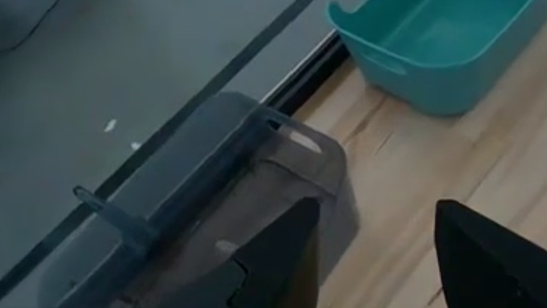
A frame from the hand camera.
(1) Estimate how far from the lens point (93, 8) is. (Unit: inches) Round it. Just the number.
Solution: 92
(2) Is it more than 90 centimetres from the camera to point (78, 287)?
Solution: no
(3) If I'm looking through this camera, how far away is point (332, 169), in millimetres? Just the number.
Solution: 344
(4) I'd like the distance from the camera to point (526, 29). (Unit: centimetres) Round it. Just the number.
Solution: 36
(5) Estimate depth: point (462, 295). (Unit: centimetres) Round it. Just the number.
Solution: 9
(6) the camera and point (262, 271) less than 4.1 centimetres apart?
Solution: no
